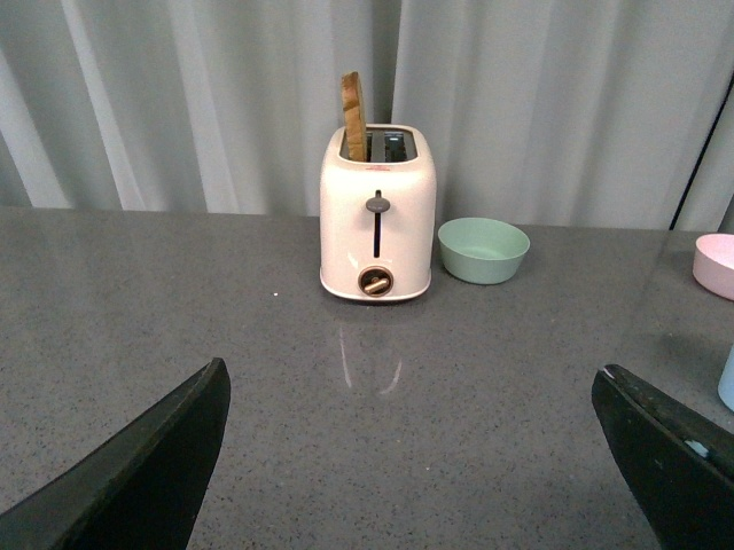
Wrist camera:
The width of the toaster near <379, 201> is 12.2 cm.
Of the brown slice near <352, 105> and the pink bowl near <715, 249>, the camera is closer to the brown slice.
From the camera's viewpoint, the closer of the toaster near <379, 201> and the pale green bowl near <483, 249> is the toaster.
